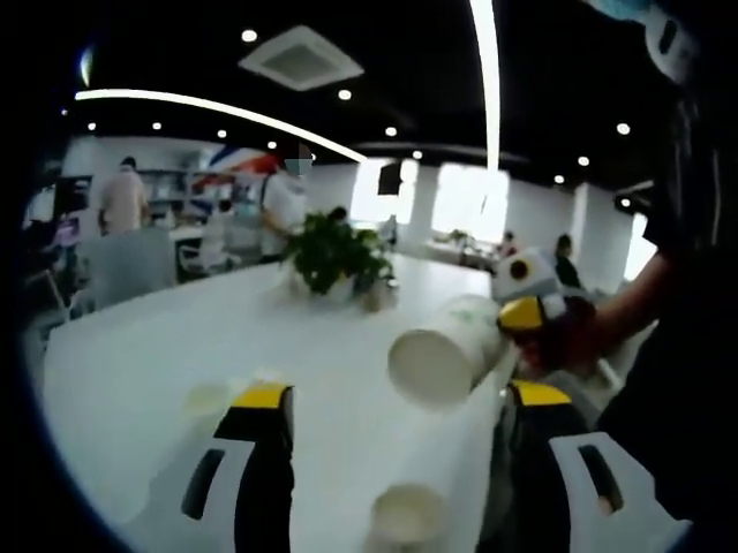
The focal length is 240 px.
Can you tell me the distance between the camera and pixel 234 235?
210.3 centimetres

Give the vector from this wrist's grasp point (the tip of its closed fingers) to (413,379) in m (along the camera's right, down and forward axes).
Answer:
(0.014, 0.007, 0.016)

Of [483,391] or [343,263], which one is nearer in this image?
[483,391]

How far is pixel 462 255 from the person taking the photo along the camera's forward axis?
10.124 ft

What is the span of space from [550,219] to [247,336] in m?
5.498

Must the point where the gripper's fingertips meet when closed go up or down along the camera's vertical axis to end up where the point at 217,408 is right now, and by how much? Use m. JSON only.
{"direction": "down", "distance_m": 0.126}

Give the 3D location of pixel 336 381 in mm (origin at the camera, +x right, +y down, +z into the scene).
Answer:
(-121, 204, 473)

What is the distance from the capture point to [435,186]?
17.062ft

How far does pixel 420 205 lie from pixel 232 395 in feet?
18.126

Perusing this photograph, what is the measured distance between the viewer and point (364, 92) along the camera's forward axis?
2.699 metres

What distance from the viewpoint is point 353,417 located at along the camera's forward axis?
15.14 inches

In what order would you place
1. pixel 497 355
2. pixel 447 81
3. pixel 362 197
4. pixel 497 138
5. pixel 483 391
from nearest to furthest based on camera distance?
pixel 497 355 → pixel 483 391 → pixel 447 81 → pixel 497 138 → pixel 362 197

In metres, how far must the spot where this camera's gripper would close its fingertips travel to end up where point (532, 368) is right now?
0.219

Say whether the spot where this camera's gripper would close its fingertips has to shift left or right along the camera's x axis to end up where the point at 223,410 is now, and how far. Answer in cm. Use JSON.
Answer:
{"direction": "left", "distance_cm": 24.0}

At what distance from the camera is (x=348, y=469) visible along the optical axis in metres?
0.276

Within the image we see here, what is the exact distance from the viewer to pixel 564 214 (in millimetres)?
4185

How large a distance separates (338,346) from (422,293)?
24.58 inches

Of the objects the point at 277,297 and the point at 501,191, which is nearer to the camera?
the point at 277,297

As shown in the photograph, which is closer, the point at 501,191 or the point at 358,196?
the point at 501,191

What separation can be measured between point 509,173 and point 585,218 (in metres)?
1.909

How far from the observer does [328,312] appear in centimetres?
80.0

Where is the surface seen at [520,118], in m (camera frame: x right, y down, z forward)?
(1.849, -2.425, 2.636)

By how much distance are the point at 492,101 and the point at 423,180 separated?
11.018 feet

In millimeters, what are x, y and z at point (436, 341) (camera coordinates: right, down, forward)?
(23, 32, 132)

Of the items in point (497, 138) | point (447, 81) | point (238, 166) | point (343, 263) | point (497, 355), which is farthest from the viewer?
point (238, 166)

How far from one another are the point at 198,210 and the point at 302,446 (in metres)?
5.278

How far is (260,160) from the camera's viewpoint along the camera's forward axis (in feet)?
15.349
